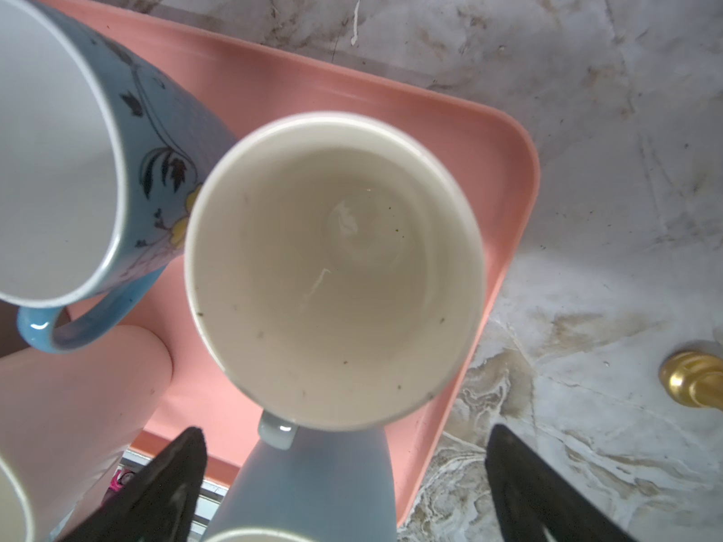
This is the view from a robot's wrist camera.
<question>Compare the depth of the spot at pixel (107, 300) and the patterned blue cup seen at (12, 155). Which is farther?</question>
<answer>spot at pixel (107, 300)</answer>
<question>Compare the depth of the spot at pixel (213, 77) and the spot at pixel (48, 211). Which is farther?</question>
<answer>spot at pixel (213, 77)</answer>
<question>What's the depth of the spot at pixel (538, 318) in this frame (centimetres)?</question>
<answer>18.2</answer>
<question>What's the spatial distance between the patterned blue cup seen at (12, 155) and the spot at pixel (538, 318) (centimetres)?</question>
<answer>25.5</answer>
<question>I need to know if the spot at pixel (400, 69) is closer than 30 cm to the camera. Reply YES or NO.</question>
<answer>YES</answer>
<question>Could you work out the distance between the spot at pixel (400, 69) and the spot at pixel (656, 316) (centimetres)?</question>
<answer>18.7</answer>
<question>How far from the camera would you say the spot at pixel (656, 316) is (centimetres)?</question>
<answer>17.5</answer>
